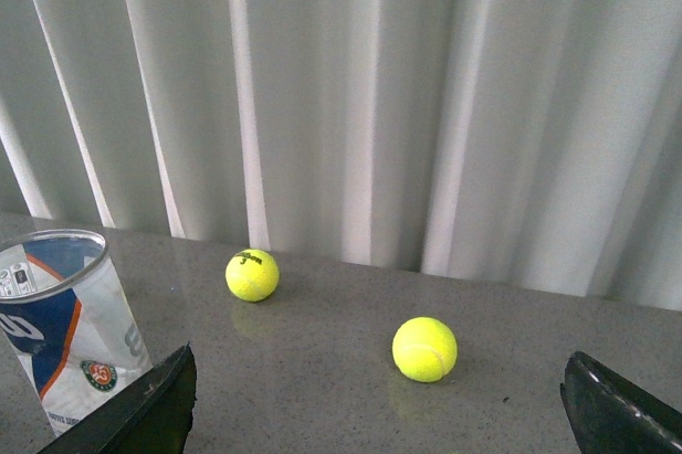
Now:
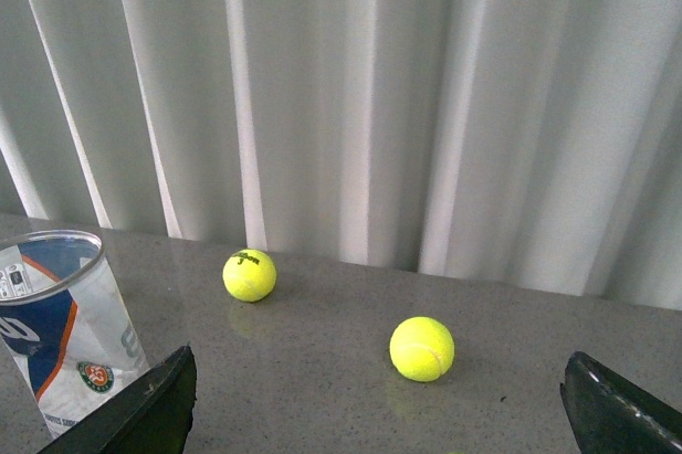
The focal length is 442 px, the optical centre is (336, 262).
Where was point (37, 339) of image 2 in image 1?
[41, 338]
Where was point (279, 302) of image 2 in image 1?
[281, 301]
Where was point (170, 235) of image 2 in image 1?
[173, 235]
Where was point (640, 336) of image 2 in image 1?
[644, 337]
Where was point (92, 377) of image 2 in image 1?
[95, 375]
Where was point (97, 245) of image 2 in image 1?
[101, 244]
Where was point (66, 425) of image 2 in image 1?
[70, 424]
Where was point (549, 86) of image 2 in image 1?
[553, 87]
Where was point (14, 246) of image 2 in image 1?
[19, 245]
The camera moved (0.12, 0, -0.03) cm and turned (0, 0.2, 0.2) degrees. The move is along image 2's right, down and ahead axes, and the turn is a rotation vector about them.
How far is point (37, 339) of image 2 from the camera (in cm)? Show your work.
Same point in image 1: (41, 338)
Lens distortion: small
Corrected for the turn = (41, 338) rotated by (0, -0.2, -0.2) degrees = (39, 339)
Shift in x = 39 - 37 = 2 px, too small to triangulate
Depth ≈ 27.6 cm
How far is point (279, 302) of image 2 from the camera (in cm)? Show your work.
Same point in image 1: (281, 301)
Lens distortion: small
Corrected for the turn = (281, 301) rotated by (0, -0.2, -0.2) degrees = (280, 301)
Shift in x = 280 - 279 = 1 px, too small to triangulate
Depth ≈ 59.3 cm
